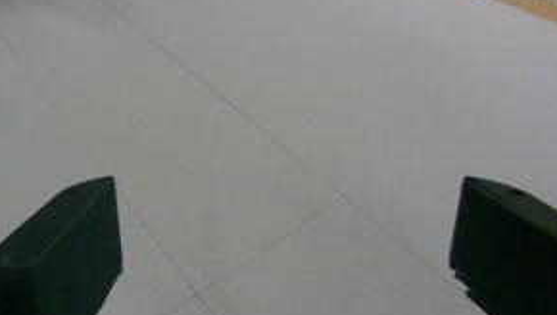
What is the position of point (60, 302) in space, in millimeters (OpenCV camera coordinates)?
(-37, 25, 67)

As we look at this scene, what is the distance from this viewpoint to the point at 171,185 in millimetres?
224

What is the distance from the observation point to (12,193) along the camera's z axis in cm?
20.9

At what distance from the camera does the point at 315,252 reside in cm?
20.2

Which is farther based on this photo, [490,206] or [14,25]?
[14,25]

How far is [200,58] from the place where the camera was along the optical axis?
31.3cm

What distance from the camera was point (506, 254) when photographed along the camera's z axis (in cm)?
8.5

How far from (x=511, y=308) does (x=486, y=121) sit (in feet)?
0.744

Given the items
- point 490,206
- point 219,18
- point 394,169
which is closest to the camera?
point 490,206

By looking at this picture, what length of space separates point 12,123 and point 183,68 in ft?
0.389

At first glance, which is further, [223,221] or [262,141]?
[262,141]

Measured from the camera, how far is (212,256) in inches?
7.67

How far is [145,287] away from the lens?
18.0 cm

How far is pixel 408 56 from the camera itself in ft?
1.101

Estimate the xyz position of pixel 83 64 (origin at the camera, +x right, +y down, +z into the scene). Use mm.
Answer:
(-142, -68, 296)

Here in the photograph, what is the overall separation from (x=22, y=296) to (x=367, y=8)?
384 mm

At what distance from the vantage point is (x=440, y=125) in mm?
279

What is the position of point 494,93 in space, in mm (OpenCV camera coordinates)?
(152, -45, 309)

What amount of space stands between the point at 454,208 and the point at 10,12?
0.371m

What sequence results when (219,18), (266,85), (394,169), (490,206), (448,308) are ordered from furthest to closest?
1. (219,18)
2. (266,85)
3. (394,169)
4. (448,308)
5. (490,206)

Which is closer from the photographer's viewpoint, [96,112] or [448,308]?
[448,308]

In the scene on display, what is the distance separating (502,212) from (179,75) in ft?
0.818

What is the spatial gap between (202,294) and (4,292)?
0.418 ft
